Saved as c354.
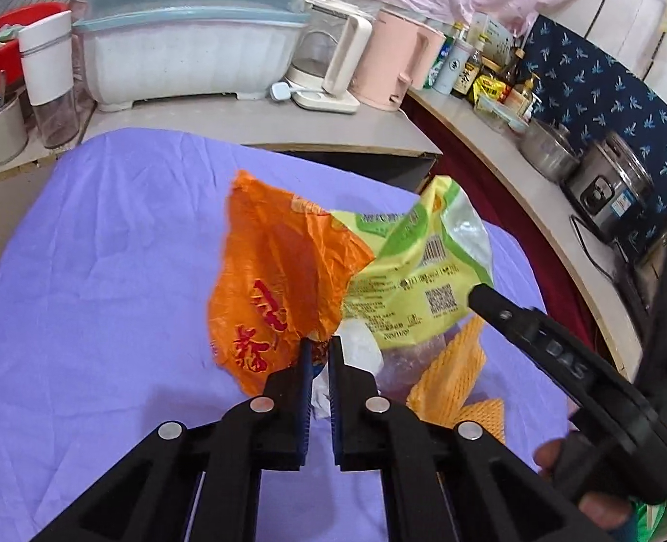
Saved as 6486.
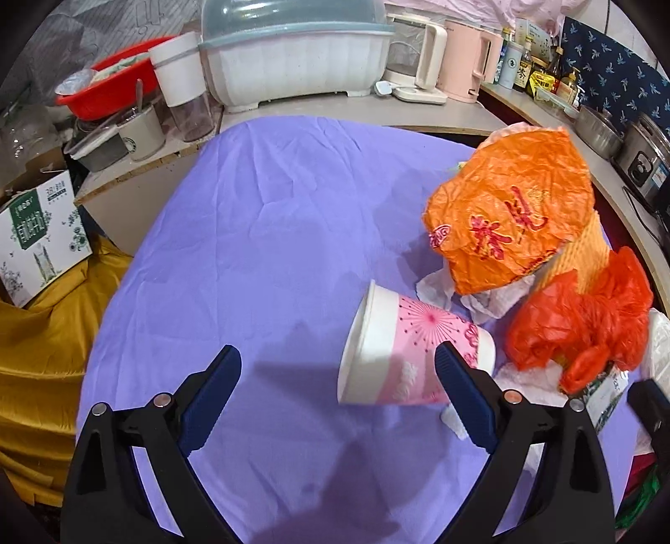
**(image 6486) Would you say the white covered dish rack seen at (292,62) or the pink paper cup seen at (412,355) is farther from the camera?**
the white covered dish rack

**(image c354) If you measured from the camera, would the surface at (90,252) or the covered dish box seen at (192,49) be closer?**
the surface at (90,252)

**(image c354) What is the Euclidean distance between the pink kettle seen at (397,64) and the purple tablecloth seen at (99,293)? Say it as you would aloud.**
sixty-nine centimetres

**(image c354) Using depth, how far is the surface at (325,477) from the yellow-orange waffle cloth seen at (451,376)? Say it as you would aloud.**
twelve centimetres

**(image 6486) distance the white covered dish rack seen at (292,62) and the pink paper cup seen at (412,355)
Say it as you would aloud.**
fifty-one centimetres

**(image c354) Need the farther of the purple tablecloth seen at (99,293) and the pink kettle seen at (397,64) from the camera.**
the pink kettle

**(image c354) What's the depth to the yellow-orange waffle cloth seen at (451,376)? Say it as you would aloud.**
twenty-one centimetres

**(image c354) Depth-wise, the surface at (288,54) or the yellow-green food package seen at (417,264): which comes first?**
the yellow-green food package seen at (417,264)

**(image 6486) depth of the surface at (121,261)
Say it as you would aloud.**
forty-eight centimetres

